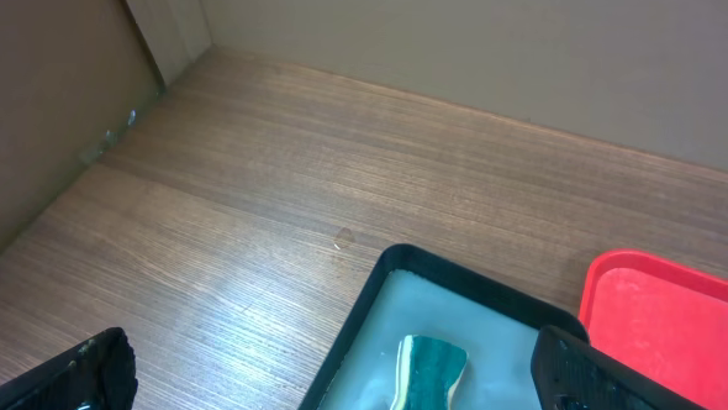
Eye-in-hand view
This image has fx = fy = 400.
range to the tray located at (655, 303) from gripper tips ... 16.6 inches
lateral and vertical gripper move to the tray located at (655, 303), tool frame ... right: 12.1 inches, down: 6.9 inches
